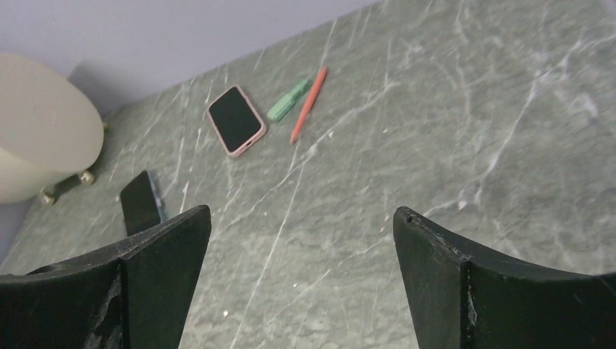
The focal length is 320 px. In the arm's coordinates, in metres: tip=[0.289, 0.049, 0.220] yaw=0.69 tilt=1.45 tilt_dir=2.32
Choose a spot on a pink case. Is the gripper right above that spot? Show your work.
Pink case: at (259, 134)
Where the gripper would land: (400, 295)
Gap right in the picture ≈ -0.180 m
Gap up in the picture ≈ 0.251 m
Picture right, in the arm's axes = (cos(yaw), sin(yaw)) = (cos(0.69), sin(0.69)) = (0.771, 0.637)
Picture up, in the arm's axes = (-sin(yaw), cos(yaw)) = (-0.637, 0.771)
Move = gap right × picture right + gap up × picture up = -0.180 × (0.771, 0.637) + 0.251 × (-0.637, 0.771) = (-0.299, 0.079) m
New position = tip + move = (0.289, 0.049) + (-0.299, 0.079) = (-0.010, 0.128) m
Length of the move = √((-0.299)² + 0.079²) = 0.309 m
Lined up (within 0.02 m)? 0.309 ≥ 0.02, so no
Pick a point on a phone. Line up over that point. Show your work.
Phone: at (240, 127)
Where the gripper would land: (400, 295)
Gap right in the picture ≈ -0.216 m
Gap up in the picture ≈ 0.274 m
Picture right, in the arm's axes = (cos(yaw), sin(yaw)) = (cos(0.69), sin(0.69)) = (0.771, 0.637)
Picture up, in the arm's axes = (-sin(yaw), cos(yaw)) = (-0.637, 0.771)
Move = gap right × picture right + gap up × picture up = -0.216 × (0.771, 0.637) + 0.274 × (-0.637, 0.771) = (-0.341, 0.074) m
New position = tip + move = (0.289, 0.049) + (-0.341, 0.074) = (-0.052, 0.123) m
Length of the move = √((-0.341)² + 0.074²) = 0.349 m
Lined up before moving (within 0.02 m)? 0.349 ≥ 0.02, so no
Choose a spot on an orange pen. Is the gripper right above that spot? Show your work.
Orange pen: at (315, 89)
Where the gripper would land: (400, 295)
Gap right in the picture ≈ -0.082 m
Gap up in the picture ≈ 0.306 m
Picture right, in the arm's axes = (cos(yaw), sin(yaw)) = (cos(0.69), sin(0.69)) = (0.771, 0.637)
Picture up, in the arm's axes = (-sin(yaw), cos(yaw)) = (-0.637, 0.771)
Move = gap right × picture right + gap up × picture up = -0.082 × (0.771, 0.637) + 0.306 × (-0.637, 0.771) = (-0.258, 0.184) m
New position = tip + move = (0.289, 0.049) + (-0.258, 0.184) = (0.031, 0.233) m
Length of the move = √((-0.258)² + 0.184²) = 0.317 m
Lined up (within 0.02 m)? 0.317 ≥ 0.02, so no
